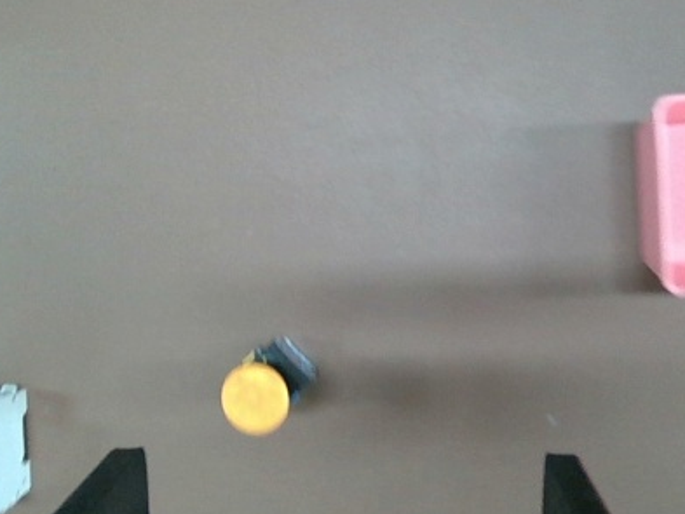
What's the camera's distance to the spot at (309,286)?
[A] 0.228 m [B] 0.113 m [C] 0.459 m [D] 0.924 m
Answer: C
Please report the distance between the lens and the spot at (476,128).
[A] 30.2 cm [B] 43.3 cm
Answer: B
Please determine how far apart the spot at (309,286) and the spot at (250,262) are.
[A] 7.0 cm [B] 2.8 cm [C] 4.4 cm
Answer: C
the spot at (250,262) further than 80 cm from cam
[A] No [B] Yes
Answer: A
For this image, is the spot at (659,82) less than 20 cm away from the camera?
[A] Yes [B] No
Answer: B
